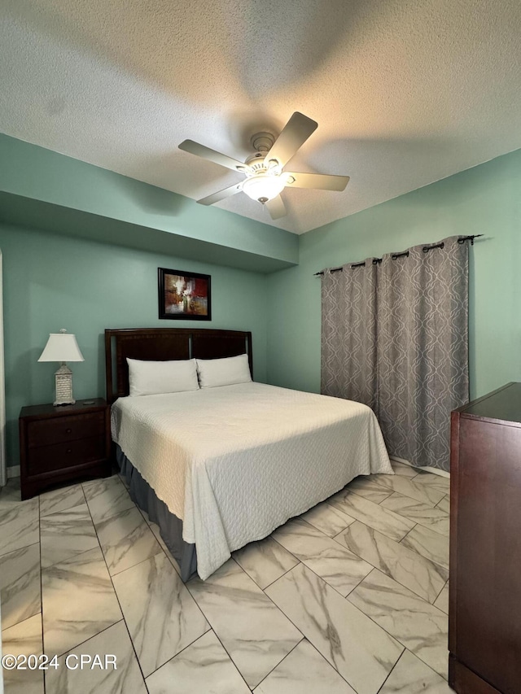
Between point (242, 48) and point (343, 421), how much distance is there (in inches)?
87.9

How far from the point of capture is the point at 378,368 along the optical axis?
2834mm

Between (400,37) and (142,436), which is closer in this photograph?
(400,37)

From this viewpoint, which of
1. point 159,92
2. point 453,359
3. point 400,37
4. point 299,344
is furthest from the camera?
point 299,344

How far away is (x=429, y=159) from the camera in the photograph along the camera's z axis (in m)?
2.12

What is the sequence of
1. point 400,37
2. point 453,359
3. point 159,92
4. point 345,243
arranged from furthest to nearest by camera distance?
point 345,243
point 453,359
point 159,92
point 400,37

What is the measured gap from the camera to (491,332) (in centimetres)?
218

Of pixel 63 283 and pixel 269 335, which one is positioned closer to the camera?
pixel 63 283

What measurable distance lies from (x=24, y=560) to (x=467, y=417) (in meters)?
2.30

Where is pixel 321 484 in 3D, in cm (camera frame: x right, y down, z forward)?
(43, 98, 194)

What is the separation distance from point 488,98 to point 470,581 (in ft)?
7.83

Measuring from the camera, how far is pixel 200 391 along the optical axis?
9.69 ft

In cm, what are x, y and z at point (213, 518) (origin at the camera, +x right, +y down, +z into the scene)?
(-24, 87, 138)

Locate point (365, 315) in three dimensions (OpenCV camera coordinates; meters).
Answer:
(1.12, -0.34, 2.91)

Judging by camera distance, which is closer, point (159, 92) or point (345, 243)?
point (159, 92)

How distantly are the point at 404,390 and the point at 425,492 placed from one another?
0.87 m

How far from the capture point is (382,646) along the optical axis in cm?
110

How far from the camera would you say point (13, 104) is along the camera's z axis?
1.59 meters

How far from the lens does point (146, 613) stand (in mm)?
1226

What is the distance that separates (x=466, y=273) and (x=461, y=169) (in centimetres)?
87

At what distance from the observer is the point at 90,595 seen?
131 centimetres

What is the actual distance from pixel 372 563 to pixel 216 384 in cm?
220

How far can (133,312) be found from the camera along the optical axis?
10.1 ft
